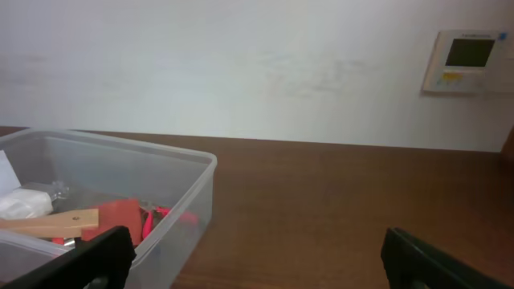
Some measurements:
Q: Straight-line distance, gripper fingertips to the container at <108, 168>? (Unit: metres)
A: ~0.378 m
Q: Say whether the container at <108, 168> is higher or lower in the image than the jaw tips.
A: higher
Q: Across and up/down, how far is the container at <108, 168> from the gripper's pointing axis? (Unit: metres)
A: left 0.228 m, down 0.130 m
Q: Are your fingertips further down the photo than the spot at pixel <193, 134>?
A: yes
